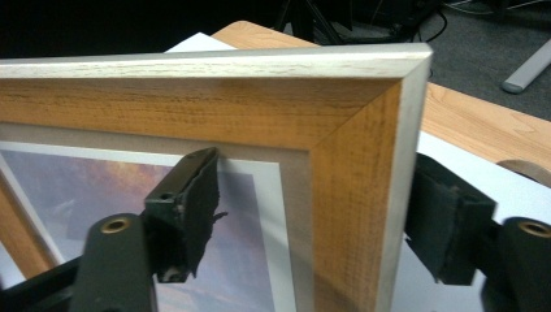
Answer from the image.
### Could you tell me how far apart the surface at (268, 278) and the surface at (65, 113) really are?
It's about 0.099 meters.

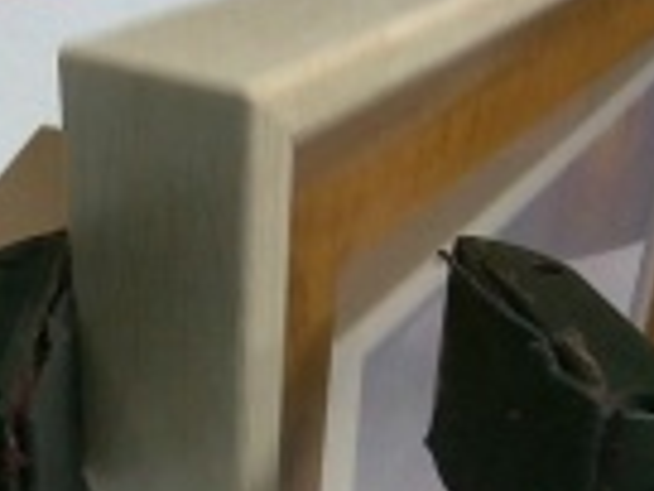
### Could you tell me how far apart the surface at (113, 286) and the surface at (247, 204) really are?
It's about 0.019 meters.

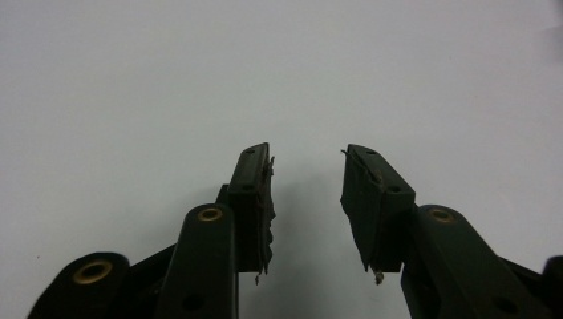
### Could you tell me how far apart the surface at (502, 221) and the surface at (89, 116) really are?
It's about 0.233 meters.

